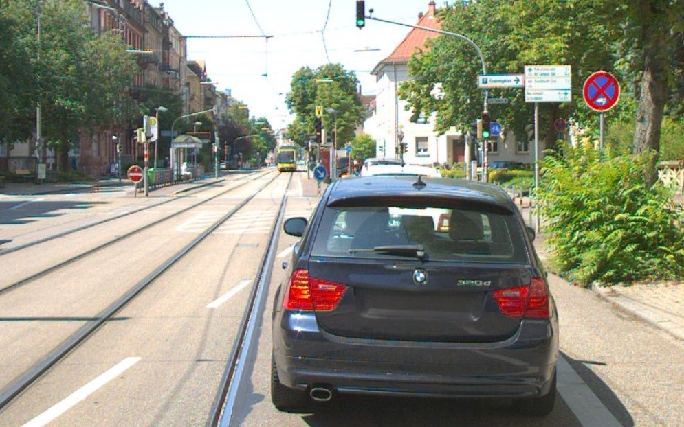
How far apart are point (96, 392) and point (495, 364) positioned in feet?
9.59

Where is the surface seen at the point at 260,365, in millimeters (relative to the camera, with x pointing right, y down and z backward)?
(-604, 1086, -8411)

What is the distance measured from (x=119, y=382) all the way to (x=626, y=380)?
144 inches

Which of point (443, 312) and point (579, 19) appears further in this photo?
point (579, 19)

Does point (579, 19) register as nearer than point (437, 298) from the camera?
No

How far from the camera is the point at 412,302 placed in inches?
241

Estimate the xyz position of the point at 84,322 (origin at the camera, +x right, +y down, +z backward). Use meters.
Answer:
(-2.46, 1.00, -10.83)

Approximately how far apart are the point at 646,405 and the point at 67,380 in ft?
13.0

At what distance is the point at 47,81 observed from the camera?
221 feet

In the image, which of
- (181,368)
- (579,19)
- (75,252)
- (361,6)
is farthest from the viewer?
(579,19)

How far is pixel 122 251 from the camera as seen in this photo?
19.3 meters

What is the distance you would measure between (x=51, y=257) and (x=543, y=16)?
31.4 m

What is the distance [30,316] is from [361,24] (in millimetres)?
25404

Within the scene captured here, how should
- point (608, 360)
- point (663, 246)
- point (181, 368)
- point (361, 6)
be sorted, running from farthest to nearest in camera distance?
1. point (361, 6)
2. point (663, 246)
3. point (608, 360)
4. point (181, 368)

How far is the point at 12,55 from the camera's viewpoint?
61.6 metres

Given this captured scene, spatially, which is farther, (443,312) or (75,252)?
(75,252)

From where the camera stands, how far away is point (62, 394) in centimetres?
752

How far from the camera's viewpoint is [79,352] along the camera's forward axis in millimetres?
9173

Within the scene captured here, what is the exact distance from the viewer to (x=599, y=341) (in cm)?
1006

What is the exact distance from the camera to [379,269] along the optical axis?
6.12 metres

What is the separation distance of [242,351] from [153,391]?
1754mm

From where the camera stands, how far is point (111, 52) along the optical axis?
78.9 metres

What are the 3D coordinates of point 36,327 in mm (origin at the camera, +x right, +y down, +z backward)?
(-2849, 1014, -10540)
